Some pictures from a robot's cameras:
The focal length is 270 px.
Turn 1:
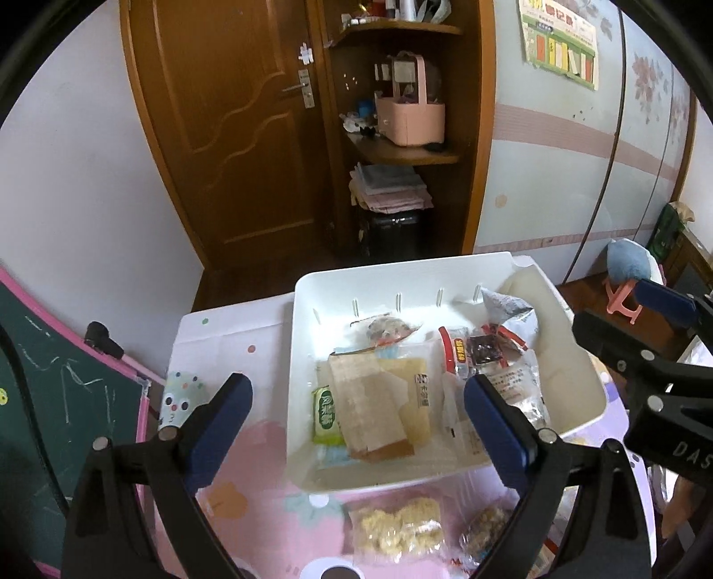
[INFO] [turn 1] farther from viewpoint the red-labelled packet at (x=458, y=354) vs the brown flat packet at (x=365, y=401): the red-labelled packet
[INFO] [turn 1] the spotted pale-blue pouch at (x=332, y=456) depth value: 259 mm
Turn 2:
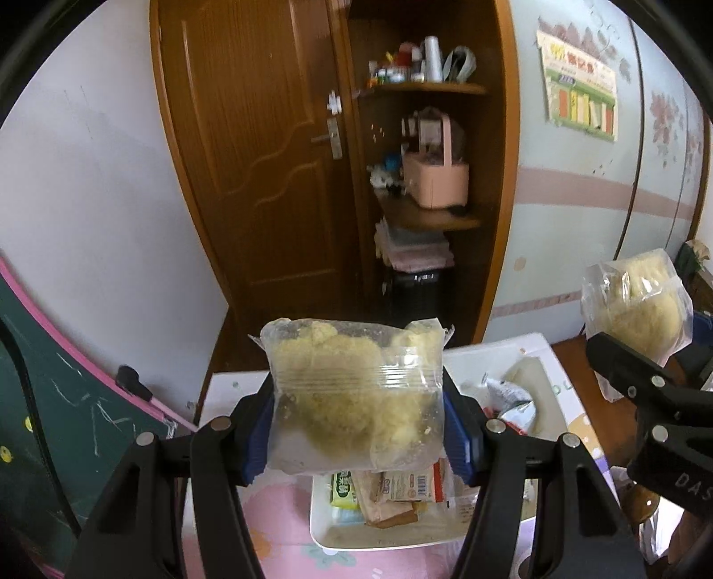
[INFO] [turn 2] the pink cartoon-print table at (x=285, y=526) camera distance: 267 mm
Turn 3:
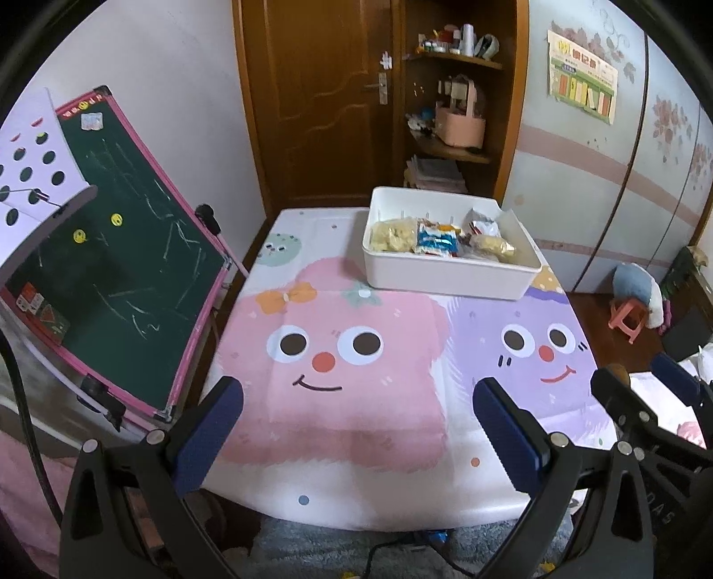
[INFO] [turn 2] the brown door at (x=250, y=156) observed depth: 1087 mm
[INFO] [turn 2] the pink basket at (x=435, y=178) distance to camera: 774 mm
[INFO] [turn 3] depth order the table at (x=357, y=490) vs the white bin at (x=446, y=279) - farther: the white bin
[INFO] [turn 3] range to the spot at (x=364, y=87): 1158 mm
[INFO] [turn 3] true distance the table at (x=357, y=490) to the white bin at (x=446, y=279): 343 mm
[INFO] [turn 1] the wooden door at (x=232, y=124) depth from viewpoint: 970 mm
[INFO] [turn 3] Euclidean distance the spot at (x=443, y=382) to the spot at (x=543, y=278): 356 mm
